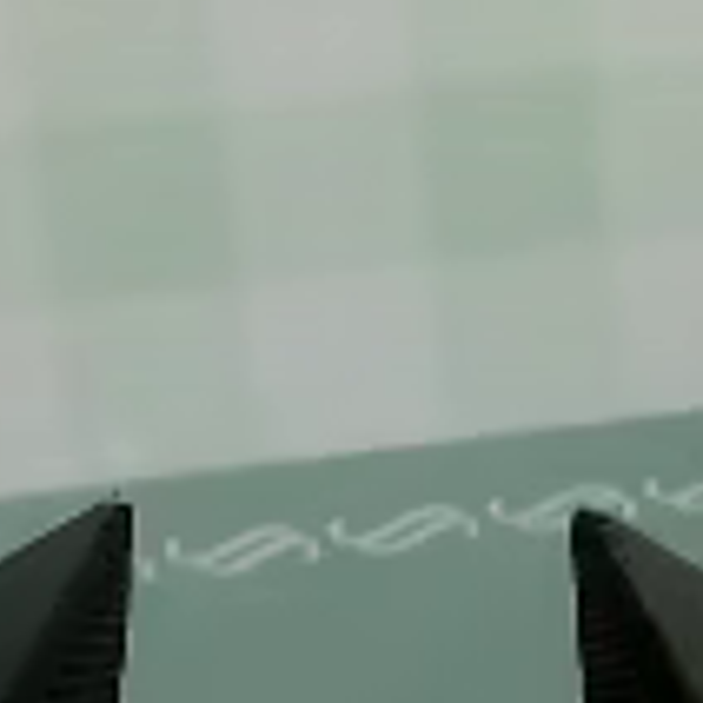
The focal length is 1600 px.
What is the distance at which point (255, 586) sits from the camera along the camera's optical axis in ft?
1.106

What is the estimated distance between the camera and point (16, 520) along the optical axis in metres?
0.329

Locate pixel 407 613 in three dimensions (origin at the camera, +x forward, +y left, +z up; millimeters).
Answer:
(342, -12, -56)

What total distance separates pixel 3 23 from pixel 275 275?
0.241 feet

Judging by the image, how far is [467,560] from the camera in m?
0.341

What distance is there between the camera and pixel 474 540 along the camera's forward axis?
34.1 centimetres

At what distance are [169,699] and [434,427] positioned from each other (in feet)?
0.263

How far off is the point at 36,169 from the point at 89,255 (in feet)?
0.066

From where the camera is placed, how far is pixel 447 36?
1.062 feet

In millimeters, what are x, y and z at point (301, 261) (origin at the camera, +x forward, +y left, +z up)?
(328, 10, 18)

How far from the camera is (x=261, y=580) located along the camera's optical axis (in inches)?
13.27

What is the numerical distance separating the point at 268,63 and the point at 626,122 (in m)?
0.075

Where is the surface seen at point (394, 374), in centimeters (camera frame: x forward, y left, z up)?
(33.3, -0.9, -0.5)

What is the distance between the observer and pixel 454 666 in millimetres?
345

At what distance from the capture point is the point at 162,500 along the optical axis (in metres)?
0.332

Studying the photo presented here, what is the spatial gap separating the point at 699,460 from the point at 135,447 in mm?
121

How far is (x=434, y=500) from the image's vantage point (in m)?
0.339

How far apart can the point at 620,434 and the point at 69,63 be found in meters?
0.138
